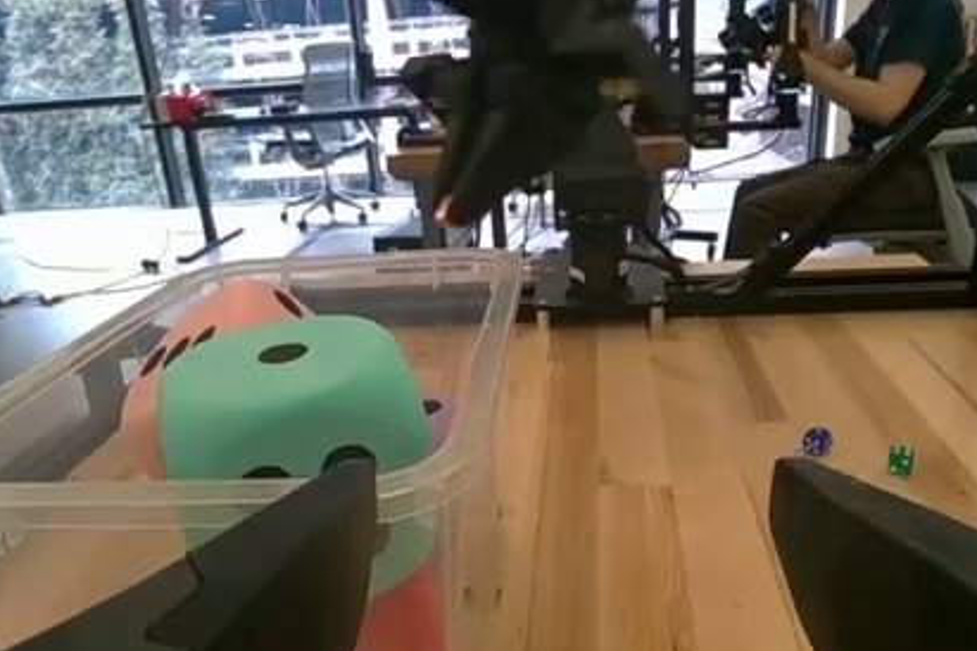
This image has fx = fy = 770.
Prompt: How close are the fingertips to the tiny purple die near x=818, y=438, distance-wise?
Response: 42.9 cm.

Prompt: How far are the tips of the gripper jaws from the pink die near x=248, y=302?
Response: 24.3 cm.

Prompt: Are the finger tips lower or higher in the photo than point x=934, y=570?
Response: Higher.

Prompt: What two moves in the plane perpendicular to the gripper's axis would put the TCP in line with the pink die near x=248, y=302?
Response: 12.0 cm to the left and 3.1 cm down.

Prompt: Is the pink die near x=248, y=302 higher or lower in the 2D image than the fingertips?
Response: Higher.

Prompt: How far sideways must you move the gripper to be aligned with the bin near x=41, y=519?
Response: 14.1 cm to the left.

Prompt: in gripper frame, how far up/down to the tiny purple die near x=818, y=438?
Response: 16.2 cm down.

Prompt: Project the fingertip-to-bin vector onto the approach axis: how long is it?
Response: 8.6 cm.

